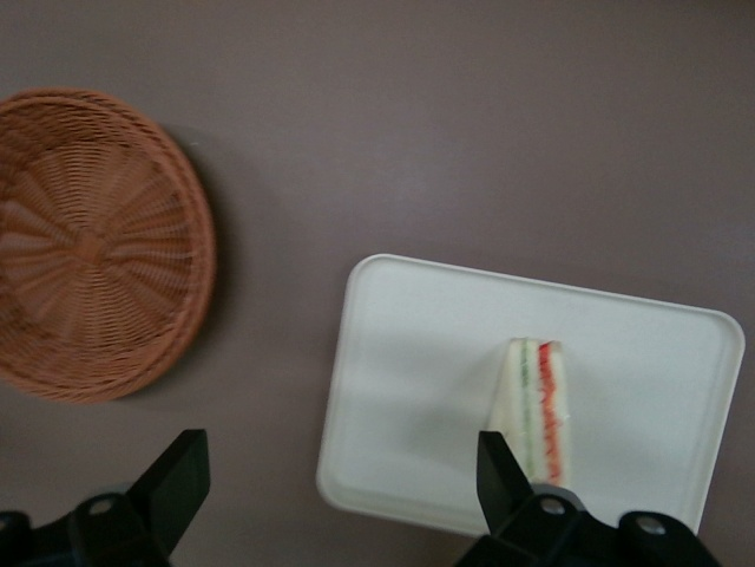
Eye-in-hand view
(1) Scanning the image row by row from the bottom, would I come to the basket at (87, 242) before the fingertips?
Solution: no
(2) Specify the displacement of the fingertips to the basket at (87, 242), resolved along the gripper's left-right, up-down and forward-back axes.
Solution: 11.1 inches left, 1.9 inches up, 12.2 inches forward
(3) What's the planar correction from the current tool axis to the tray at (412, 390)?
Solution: 1.8 inches right, 3.8 inches down
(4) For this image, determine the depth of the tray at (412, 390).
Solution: 18.2 inches
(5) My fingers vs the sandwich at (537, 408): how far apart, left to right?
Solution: 6.2 inches right
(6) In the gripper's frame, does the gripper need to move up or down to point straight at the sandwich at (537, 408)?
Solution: down
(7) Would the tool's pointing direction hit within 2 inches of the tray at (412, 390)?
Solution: no
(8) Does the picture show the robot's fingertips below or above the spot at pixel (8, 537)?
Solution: above
